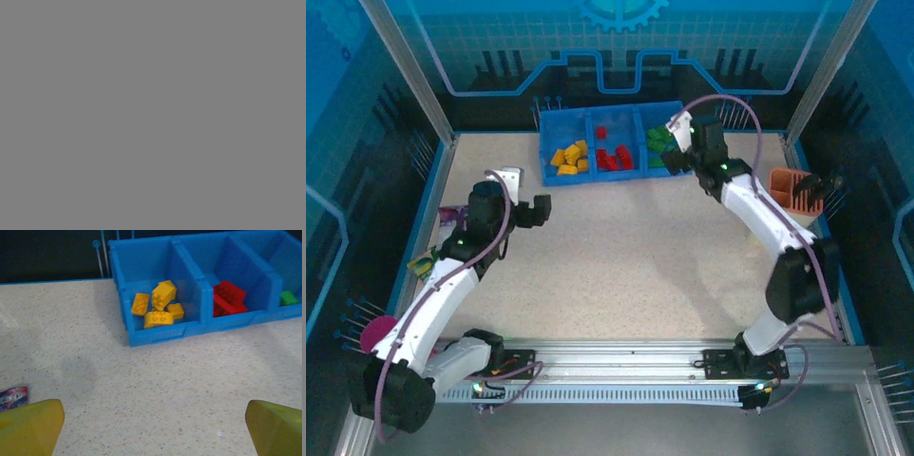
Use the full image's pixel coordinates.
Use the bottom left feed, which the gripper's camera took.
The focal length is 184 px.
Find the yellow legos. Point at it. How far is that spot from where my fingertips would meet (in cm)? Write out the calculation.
Where the fingertips would meet: pixel (153, 410), depth: about 9.3 cm
Yellow legos: pixel (158, 302), depth: about 39.8 cm
Forward = object depth - fingertip depth = 39.8 - 9.3 = 30.5 cm
Right of the fingertips: about 1.5 cm
Down from the fingertips: about -12.1 cm
Total distance = sqrt(forward^2 + right^2 + down^2) = sqrt(30.5^2 + 1.5^2 + (-12.1)^2) = 32.8 cm
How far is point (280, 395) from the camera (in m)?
0.339
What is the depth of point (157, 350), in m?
0.385
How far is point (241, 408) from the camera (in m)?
0.323
